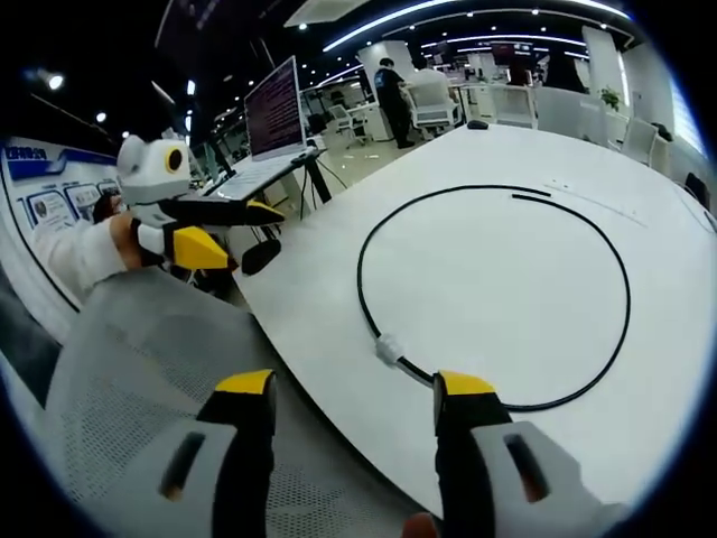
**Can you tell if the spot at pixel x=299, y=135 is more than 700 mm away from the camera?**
No

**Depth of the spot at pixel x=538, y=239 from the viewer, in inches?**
11.1 in

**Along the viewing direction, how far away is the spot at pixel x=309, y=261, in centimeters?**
41.9 cm

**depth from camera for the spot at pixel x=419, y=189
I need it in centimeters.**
49.7 cm

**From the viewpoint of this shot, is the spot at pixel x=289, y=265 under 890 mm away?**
Yes

